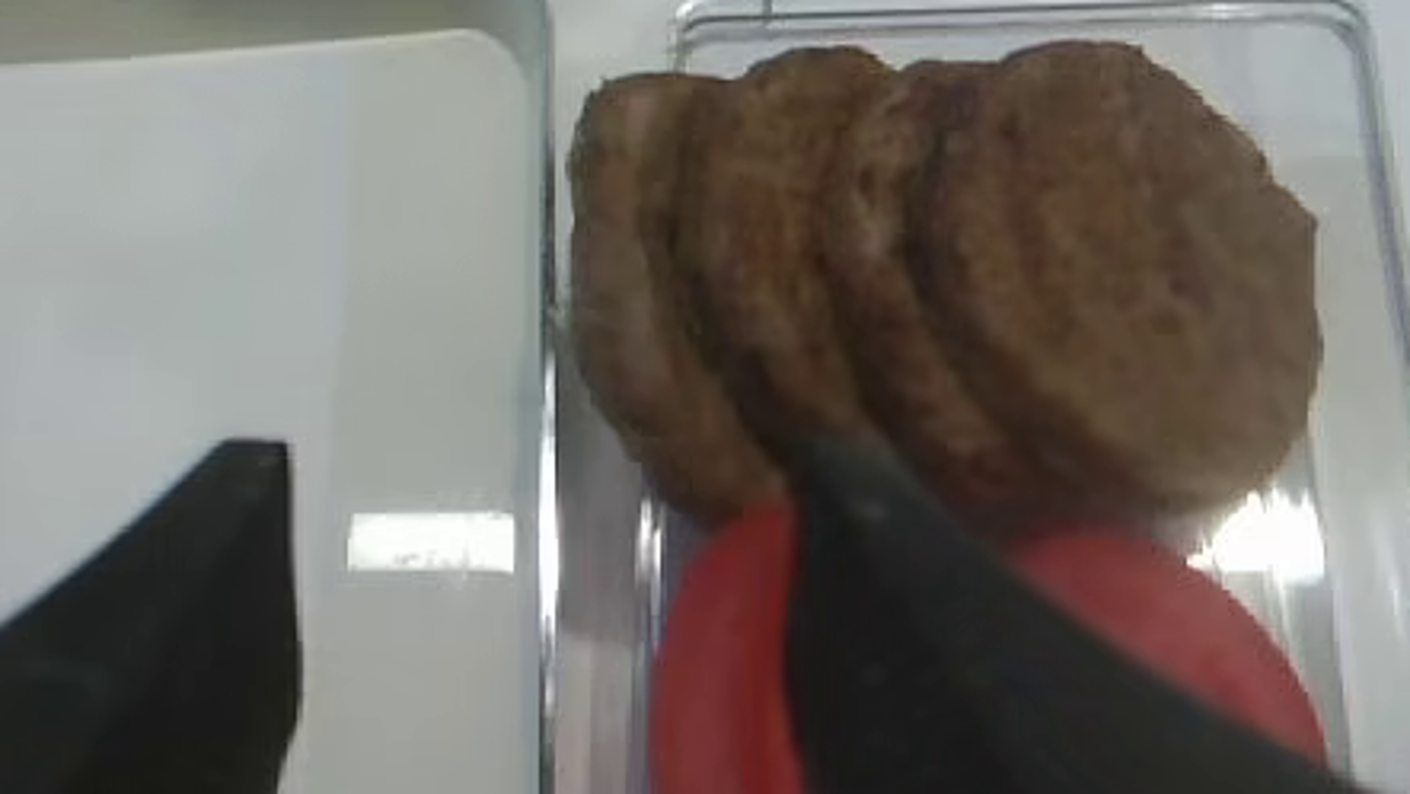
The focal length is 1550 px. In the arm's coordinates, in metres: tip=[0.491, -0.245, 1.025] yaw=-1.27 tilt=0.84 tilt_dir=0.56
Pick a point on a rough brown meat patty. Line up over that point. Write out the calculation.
Rough brown meat patty: at (655, 387)
Going straight down, the gripper lands at: (818, 789)
Gap right in the image ≈ -0.016 m
Gap up in the image ≈ 0.057 m
Image right, in the arm's axes = (cos(yaw), sin(yaw)) = (cos(-1.27), sin(-1.27)) = (0.296, -0.955)
Image up, in the arm's axes = (-sin(yaw), cos(yaw)) = (0.955, 0.296)
Move = gap right × image right + gap up × image up = -0.016 × (0.296, -0.955) + 0.057 × (0.955, 0.296) = (0.050, 0.032) m
New position = tip + move = (0.491, -0.245) + (0.050, 0.032) = (0.541, -0.213) m
Length of the move = √(0.050² + 0.032²) = 0.059 m
Already lined up (within 0.02 m)? 0.059 ≥ 0.02, so no
